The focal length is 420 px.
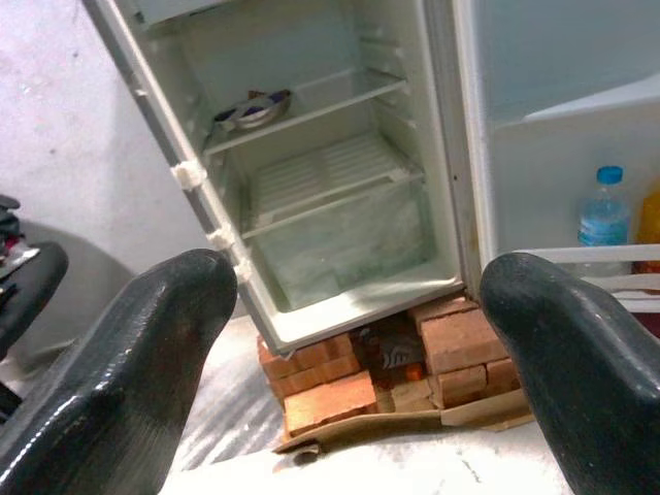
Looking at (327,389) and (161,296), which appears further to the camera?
(327,389)

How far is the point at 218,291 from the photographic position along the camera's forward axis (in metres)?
0.092

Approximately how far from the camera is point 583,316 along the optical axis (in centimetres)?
6.9

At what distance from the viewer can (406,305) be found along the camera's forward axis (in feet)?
2.941

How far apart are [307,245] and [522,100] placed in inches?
18.80

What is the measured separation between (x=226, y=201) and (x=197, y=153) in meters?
0.114

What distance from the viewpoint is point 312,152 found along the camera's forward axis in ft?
3.338

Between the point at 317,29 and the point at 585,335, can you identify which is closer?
the point at 585,335

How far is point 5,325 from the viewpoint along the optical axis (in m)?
0.846

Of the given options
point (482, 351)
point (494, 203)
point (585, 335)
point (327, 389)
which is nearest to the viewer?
point (585, 335)

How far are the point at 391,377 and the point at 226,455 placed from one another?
0.431m

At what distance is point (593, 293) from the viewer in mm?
73

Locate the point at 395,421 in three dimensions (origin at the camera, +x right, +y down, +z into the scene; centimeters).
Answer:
(13.2, 36.9, 89.1)

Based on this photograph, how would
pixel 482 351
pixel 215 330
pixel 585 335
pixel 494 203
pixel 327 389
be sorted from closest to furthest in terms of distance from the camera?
pixel 585 335, pixel 215 330, pixel 494 203, pixel 482 351, pixel 327 389

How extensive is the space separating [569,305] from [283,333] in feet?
2.791

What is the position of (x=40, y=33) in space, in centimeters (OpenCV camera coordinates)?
(-64.7, -47.6, 91.5)

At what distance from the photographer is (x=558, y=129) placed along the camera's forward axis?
565mm

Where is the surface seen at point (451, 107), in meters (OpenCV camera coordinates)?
(0.180, -0.215, 0.635)

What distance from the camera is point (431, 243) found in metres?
0.938

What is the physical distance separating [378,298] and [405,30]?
521 millimetres

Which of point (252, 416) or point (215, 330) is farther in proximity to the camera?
point (252, 416)

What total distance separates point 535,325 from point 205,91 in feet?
3.155

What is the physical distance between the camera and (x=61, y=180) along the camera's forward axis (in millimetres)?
1078
